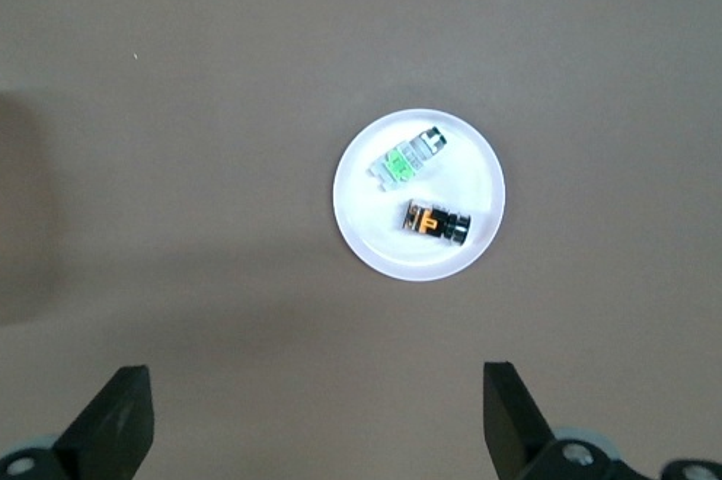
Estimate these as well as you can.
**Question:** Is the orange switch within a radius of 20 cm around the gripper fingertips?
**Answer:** Nope

